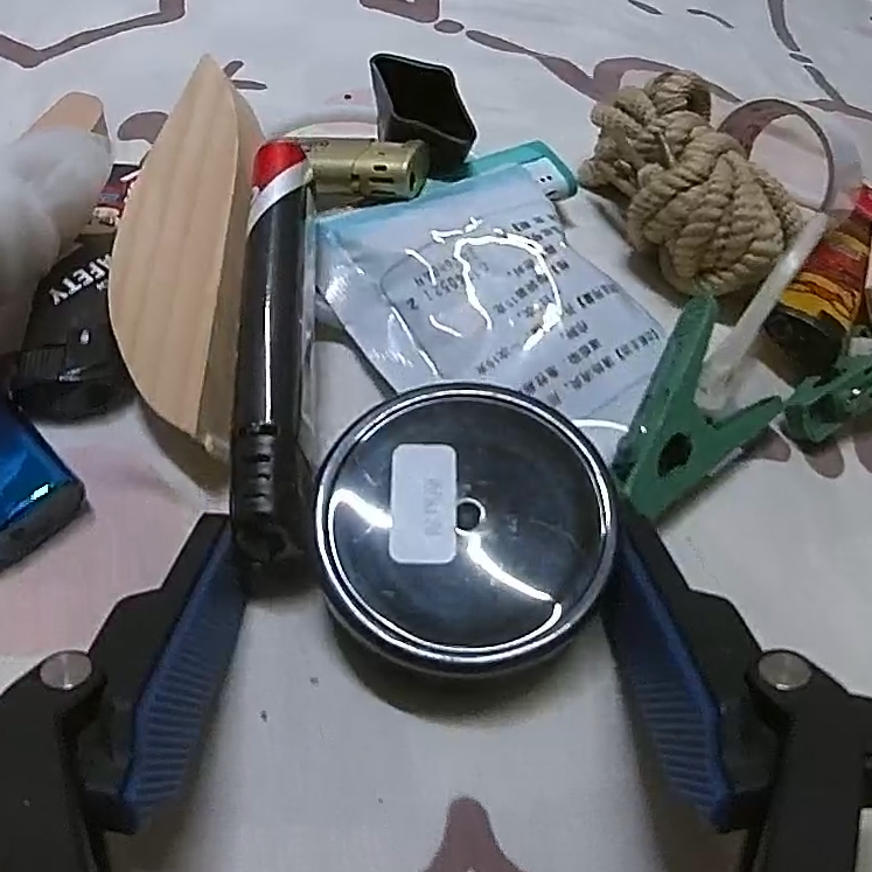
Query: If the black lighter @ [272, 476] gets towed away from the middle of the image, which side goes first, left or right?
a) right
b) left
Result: b
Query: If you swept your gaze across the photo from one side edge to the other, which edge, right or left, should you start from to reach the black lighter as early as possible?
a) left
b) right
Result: a
